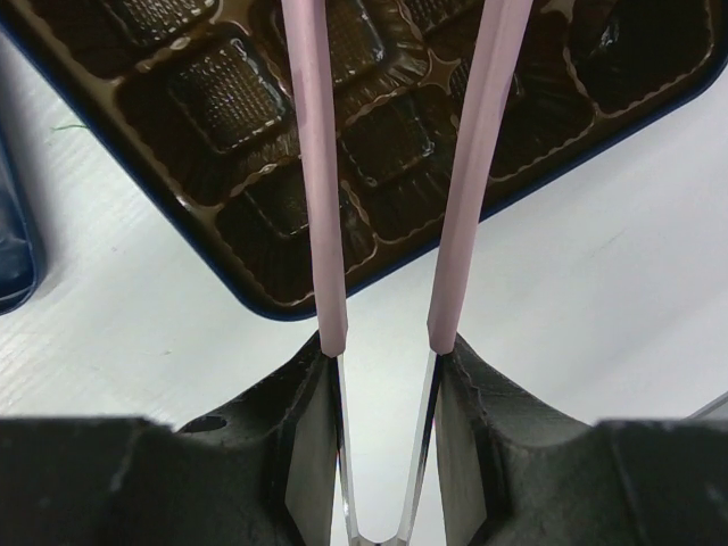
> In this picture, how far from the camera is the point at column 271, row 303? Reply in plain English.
The estimated depth of the point at column 271, row 303 from the camera is 170 millimetres.
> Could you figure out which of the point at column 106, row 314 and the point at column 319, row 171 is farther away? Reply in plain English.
Measured from the camera, the farther of the point at column 106, row 314 and the point at column 319, row 171 is the point at column 106, row 314.
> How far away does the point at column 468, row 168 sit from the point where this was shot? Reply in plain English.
From the lens, the point at column 468, row 168 is about 98 millimetres away.
